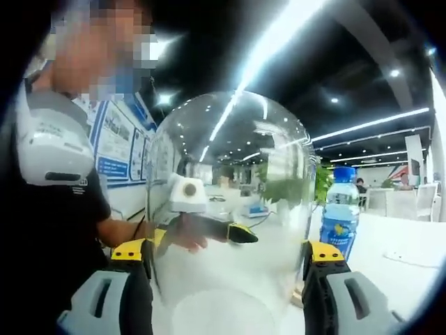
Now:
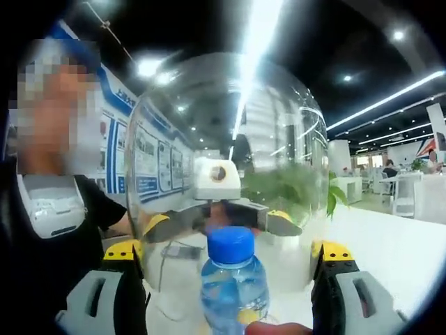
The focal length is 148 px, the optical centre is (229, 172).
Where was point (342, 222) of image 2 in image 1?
hidden
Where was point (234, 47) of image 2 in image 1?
[239, 51]
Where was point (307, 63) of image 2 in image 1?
[300, 80]
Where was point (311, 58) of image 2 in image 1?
[305, 77]
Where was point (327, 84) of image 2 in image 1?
[313, 102]
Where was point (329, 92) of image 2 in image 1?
[312, 110]
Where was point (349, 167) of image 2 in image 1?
hidden
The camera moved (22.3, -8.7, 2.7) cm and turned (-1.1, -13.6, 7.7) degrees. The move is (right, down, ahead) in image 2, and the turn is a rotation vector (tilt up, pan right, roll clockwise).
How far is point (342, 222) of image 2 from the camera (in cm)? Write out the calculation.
Same point in image 1: hidden, so can't triangulate
Depth by eye ~ 56.4 cm
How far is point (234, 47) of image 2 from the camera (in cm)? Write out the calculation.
Same point in image 1: (239, 51)
Lens distortion: too large to triangulate
Depth by eye ~ 154.4 cm
